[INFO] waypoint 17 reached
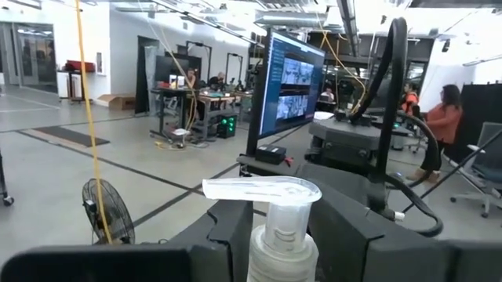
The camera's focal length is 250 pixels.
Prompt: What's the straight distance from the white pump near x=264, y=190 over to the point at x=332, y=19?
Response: Just about 618 centimeters.

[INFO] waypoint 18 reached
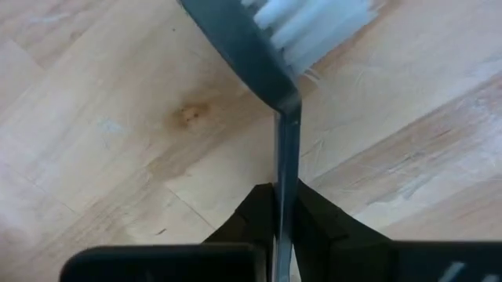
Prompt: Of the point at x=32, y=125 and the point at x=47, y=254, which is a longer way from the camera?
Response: That would be the point at x=47, y=254.

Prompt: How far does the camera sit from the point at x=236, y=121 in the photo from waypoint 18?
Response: Looks like 9 centimeters.

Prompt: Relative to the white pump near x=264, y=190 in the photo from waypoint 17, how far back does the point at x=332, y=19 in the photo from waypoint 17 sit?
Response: My estimate is 530 centimeters.

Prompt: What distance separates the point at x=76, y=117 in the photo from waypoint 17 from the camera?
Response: That's 504 centimeters.

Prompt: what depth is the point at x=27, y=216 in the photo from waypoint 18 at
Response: The point at x=27, y=216 in the photo from waypoint 18 sits about 12 centimeters away.

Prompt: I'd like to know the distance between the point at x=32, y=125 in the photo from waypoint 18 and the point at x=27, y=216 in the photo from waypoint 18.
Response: About 6 centimeters apart.

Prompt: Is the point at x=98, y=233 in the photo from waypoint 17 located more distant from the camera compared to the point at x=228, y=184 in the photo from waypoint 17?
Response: yes

